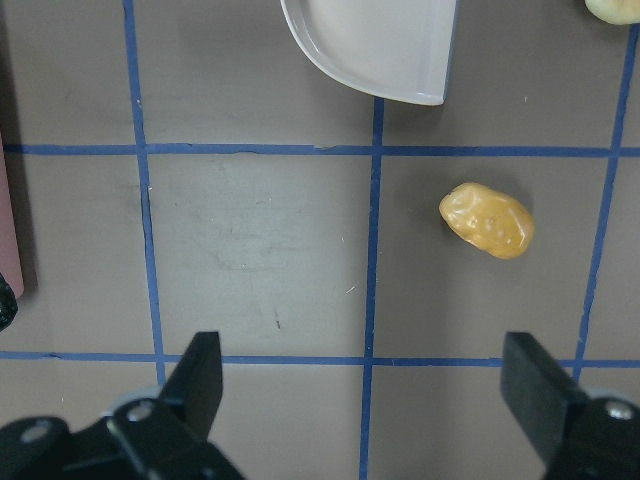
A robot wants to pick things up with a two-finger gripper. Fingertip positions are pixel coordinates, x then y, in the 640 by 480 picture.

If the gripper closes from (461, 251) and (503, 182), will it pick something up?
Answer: Yes

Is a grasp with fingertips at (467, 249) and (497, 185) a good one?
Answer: Yes

